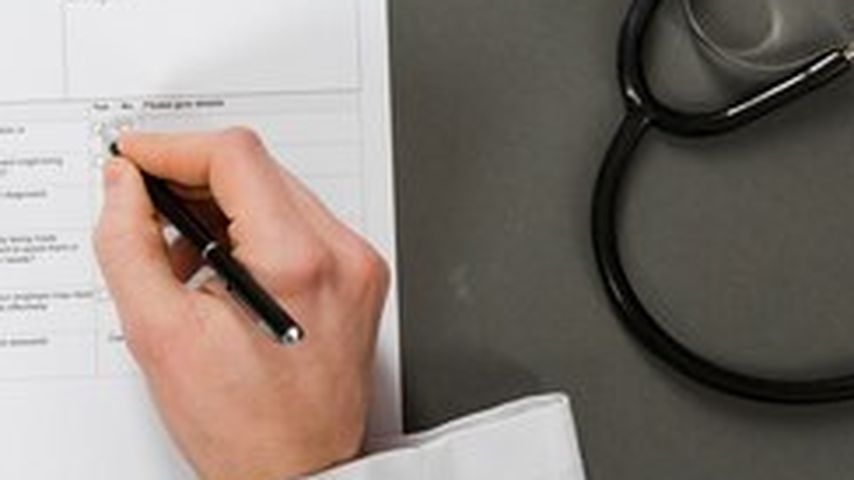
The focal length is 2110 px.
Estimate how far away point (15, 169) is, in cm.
75.2
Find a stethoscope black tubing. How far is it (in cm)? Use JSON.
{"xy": [733, 120], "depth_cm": 72.7}
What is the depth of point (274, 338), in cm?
66.9
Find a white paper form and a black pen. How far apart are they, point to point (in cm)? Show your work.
White paper form: at (57, 33), depth: about 75.2 cm
Black pen: at (218, 257), depth: about 67.5 cm
Offset across the image: about 9.0 cm
Depth offset = 75.2 - 67.5 = 7.7 cm
Distance = sqrt(offset across the image^2 + depth offset^2) = sqrt(9.0^2 + 7.7^2) = 11.8 cm
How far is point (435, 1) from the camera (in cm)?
75.1
